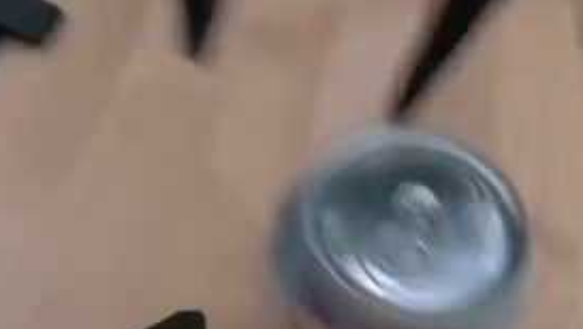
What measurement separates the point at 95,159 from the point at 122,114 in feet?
0.090

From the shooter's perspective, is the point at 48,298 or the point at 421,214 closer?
the point at 421,214

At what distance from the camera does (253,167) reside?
1.023 ft

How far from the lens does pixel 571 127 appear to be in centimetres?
35.1

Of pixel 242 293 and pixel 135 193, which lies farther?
pixel 135 193

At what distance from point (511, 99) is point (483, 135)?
3.4cm

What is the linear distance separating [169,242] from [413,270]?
0.499 feet

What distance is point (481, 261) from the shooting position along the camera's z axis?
0.509 ft

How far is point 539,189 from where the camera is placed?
1.061ft

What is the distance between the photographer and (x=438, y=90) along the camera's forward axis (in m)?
0.355

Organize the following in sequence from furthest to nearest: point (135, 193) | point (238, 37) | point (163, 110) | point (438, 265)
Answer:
point (238, 37) > point (163, 110) > point (135, 193) > point (438, 265)

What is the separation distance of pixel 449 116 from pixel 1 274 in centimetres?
21.3

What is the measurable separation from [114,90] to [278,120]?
0.249 ft

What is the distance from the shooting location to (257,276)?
0.279 metres

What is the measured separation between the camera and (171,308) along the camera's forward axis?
26.6 cm

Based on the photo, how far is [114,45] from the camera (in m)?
0.348

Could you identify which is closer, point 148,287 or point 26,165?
point 148,287

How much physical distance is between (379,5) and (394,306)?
272 mm

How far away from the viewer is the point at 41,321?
0.848ft

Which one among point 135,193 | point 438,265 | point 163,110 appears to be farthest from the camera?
point 163,110

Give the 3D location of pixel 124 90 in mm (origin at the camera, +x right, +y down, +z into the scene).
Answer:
(-75, -33, 332)

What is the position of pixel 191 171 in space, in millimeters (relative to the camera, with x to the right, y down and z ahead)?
(-43, 4, 307)

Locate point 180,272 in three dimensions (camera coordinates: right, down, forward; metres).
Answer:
(-0.043, 0.043, 0.276)
